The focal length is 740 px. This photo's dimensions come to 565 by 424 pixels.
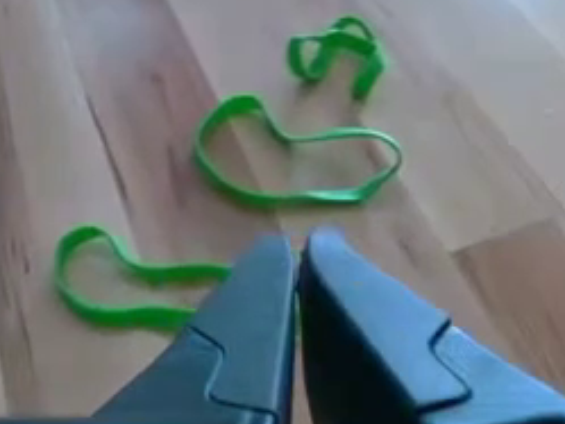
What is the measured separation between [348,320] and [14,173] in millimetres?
184

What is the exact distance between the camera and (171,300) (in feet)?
0.691

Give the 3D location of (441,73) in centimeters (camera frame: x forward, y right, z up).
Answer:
(27.6, 5.9, 5.2)

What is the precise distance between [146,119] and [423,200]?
0.097 m

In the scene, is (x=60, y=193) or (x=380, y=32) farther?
(x=380, y=32)

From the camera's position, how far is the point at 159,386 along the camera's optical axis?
6.3 cm

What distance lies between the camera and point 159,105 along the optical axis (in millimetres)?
257

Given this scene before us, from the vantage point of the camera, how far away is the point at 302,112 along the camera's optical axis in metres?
0.260

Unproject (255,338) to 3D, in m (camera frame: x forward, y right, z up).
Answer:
(0.072, -0.003, -0.012)

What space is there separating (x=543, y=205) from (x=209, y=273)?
109 mm

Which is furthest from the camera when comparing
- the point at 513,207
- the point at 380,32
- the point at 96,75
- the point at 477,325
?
the point at 380,32

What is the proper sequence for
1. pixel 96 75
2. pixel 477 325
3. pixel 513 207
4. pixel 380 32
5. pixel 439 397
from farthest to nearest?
pixel 380 32, pixel 96 75, pixel 513 207, pixel 477 325, pixel 439 397

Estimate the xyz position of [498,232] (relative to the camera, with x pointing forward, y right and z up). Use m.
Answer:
(0.234, 0.066, -0.006)

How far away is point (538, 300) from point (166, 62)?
0.151 metres

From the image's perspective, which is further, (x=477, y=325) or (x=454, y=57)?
(x=454, y=57)

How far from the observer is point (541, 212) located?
0.787 feet

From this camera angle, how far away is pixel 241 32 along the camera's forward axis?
0.284 m

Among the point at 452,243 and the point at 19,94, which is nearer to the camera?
the point at 452,243

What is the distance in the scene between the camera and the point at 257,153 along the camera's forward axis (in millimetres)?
246

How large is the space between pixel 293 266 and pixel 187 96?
0.177 meters

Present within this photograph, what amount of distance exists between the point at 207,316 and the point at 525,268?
0.554 ft

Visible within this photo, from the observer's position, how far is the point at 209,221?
228mm

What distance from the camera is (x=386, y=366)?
0.068 meters
